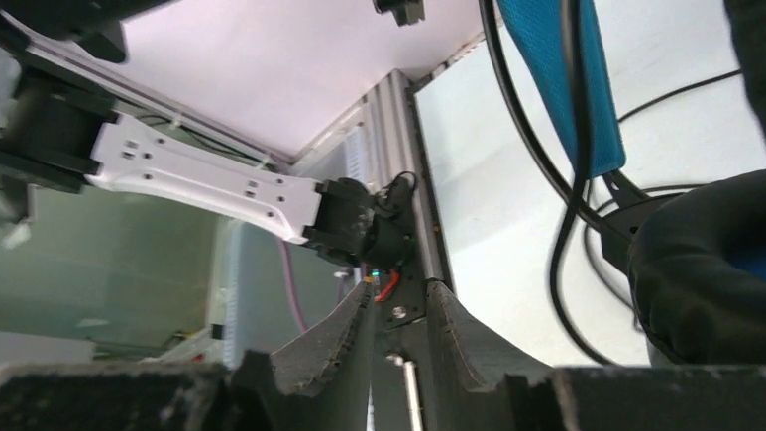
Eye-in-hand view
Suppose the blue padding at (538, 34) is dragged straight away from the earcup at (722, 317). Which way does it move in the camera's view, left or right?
left
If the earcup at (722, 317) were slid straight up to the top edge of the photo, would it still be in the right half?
yes
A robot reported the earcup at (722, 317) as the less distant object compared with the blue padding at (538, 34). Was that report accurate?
yes
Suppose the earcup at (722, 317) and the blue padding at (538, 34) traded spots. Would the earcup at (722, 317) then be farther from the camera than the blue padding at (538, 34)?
yes
